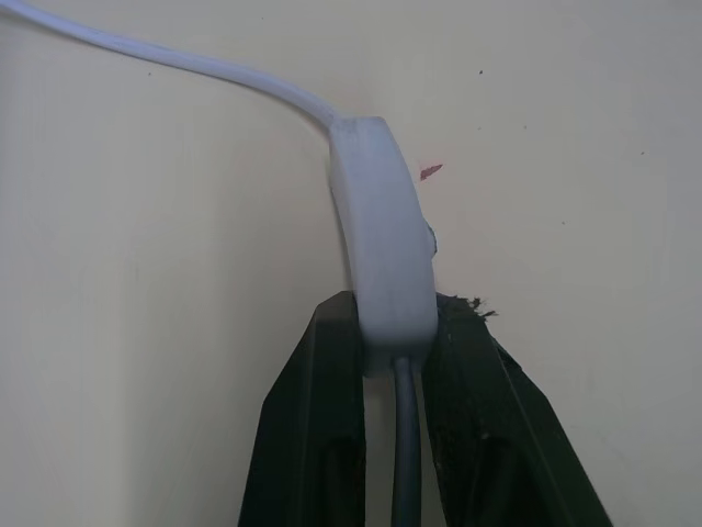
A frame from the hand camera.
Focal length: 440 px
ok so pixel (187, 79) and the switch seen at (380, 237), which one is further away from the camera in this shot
pixel (187, 79)
